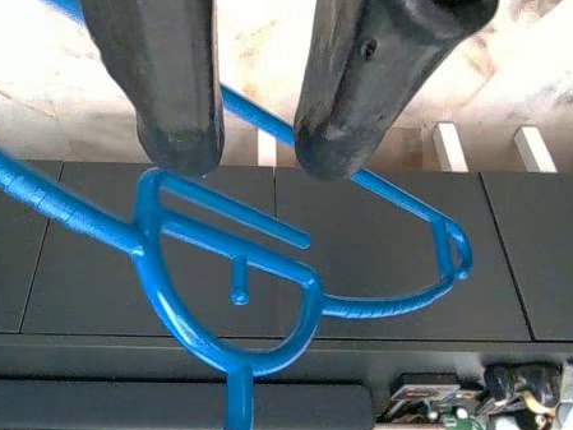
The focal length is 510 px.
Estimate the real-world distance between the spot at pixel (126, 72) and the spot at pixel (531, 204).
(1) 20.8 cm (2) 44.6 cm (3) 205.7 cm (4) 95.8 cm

(4) 95.8 cm

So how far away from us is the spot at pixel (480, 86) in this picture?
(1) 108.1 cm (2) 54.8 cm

(1) 108.1 cm

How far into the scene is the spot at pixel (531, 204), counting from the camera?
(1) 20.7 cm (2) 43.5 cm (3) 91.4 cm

(3) 91.4 cm

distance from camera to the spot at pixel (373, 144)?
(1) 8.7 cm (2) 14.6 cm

(1) 8.7 cm

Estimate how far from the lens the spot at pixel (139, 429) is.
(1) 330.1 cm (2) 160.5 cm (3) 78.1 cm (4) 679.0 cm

(3) 78.1 cm

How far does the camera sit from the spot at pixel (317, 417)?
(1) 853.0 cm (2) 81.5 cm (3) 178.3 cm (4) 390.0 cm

(2) 81.5 cm

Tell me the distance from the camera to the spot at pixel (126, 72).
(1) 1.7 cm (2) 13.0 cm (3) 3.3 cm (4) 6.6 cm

(4) 6.6 cm

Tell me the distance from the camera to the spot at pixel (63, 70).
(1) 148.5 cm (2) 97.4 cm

(2) 97.4 cm

